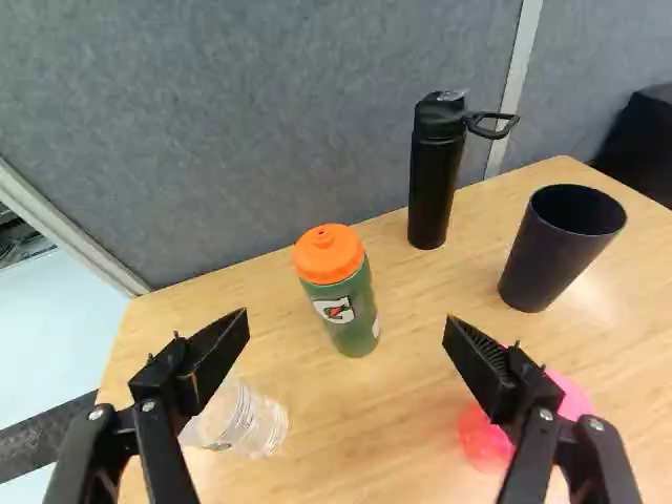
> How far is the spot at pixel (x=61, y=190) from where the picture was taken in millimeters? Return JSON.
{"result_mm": 372}
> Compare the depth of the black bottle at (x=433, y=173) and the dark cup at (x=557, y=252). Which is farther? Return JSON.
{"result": "black bottle"}
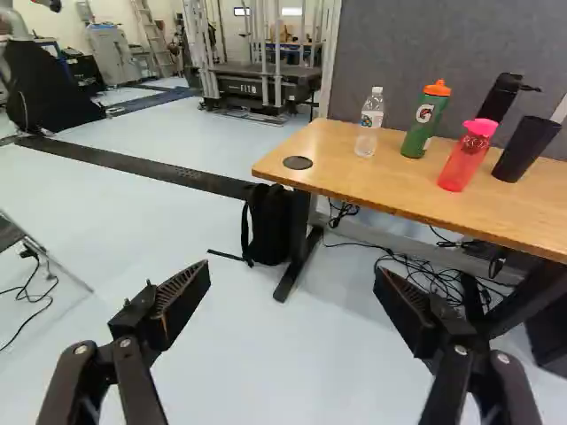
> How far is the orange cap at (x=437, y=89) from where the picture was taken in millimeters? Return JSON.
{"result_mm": 573}
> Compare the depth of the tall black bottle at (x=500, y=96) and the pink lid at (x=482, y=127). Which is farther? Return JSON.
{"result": "tall black bottle"}
